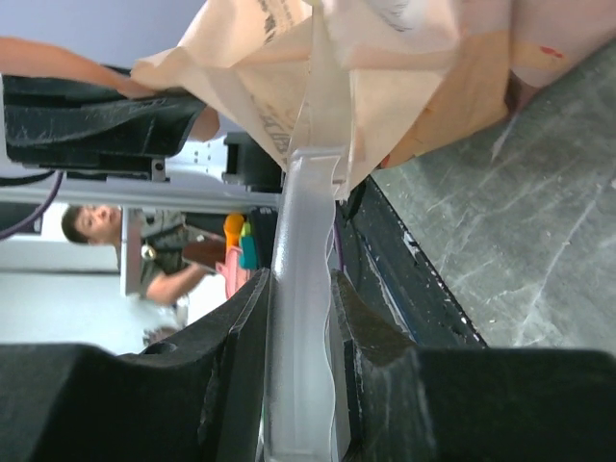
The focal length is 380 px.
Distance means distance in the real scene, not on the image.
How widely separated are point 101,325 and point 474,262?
3.213 m

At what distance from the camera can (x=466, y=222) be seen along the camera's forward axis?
0.962ft

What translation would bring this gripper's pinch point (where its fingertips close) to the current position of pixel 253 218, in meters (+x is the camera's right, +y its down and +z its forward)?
(-0.127, -0.042, 0.670)

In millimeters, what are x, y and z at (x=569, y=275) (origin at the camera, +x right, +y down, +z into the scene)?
(144, 27, 212)

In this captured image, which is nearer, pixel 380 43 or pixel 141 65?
pixel 380 43

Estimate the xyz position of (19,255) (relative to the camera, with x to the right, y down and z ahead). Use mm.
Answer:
(-2306, 207, 2920)

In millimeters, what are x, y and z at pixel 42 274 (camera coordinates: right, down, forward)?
(-2224, 374, 3057)

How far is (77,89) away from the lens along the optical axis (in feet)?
0.740

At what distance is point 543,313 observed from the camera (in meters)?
0.226

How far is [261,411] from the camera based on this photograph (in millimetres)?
111

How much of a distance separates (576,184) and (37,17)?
0.717 m

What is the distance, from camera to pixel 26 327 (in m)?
2.732

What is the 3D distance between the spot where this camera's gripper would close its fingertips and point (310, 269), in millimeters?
6

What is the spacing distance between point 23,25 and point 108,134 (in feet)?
1.618

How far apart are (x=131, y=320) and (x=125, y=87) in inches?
124.86

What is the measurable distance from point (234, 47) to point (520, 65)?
156 mm

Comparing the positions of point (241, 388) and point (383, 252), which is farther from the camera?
point (383, 252)

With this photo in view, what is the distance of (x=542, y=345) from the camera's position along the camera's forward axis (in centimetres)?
22.6

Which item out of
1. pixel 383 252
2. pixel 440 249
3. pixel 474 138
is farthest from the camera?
pixel 383 252

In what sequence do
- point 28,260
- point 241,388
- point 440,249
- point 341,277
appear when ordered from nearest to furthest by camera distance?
1. point 241,388
2. point 341,277
3. point 440,249
4. point 28,260

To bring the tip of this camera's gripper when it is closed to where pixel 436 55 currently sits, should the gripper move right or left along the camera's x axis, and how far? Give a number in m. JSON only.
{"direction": "right", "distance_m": 0.057}

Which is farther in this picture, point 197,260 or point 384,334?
point 197,260

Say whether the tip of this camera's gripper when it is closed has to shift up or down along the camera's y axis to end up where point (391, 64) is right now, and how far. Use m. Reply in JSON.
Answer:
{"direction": "up", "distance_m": 0.089}

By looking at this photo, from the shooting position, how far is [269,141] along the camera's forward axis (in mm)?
197

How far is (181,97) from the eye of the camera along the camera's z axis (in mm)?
214

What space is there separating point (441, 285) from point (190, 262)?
32.51 inches

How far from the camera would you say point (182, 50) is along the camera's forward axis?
0.559 ft
